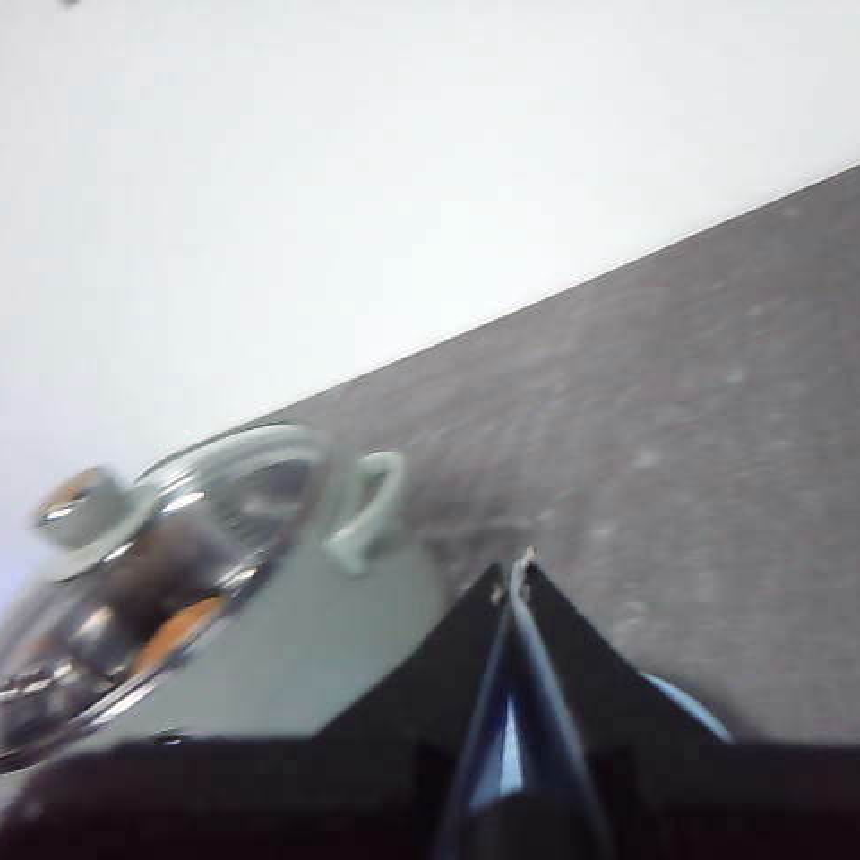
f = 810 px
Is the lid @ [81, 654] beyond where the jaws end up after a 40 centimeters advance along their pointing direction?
No
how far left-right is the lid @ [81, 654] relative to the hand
9.9 inches left
